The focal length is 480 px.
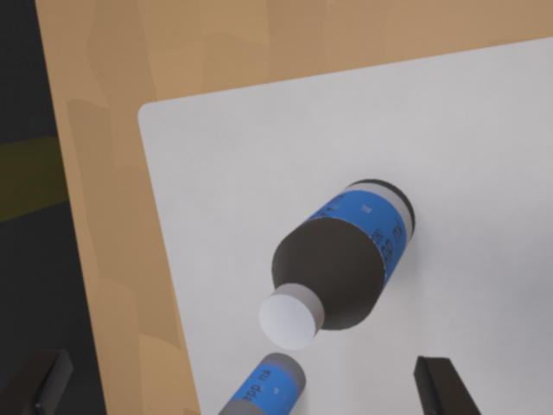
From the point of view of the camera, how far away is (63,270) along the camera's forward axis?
1998 millimetres

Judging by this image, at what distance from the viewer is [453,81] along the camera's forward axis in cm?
33.3

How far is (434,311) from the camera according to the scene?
0.385 meters

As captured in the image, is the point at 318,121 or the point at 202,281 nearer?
the point at 318,121

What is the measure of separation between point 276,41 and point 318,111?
2.51 inches

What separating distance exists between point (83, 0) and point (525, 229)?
0.424 meters

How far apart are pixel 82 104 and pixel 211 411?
349 mm

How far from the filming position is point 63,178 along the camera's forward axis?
1.482m

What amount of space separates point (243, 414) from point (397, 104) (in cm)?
26.8

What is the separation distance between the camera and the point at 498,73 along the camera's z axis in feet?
1.049

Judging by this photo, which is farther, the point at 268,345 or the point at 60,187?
the point at 60,187

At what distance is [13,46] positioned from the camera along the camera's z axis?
176.8 centimetres

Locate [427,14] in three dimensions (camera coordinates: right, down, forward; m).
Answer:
(0.103, -0.132, 0.329)

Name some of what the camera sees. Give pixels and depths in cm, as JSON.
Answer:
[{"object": "bottle", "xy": [337, 263], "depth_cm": 25.7}]

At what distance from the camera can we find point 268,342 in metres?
0.465

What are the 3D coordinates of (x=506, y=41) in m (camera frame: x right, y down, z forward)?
(0.150, -0.108, 0.314)

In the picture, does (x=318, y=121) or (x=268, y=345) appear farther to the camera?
(x=268, y=345)

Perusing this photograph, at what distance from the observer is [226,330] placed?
483 millimetres
